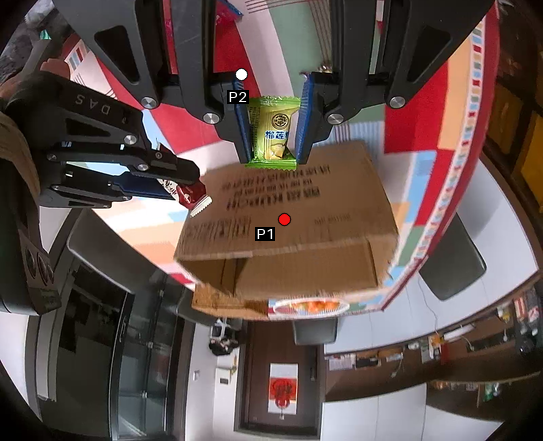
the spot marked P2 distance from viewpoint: 0.196 m
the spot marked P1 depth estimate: 0.196 m
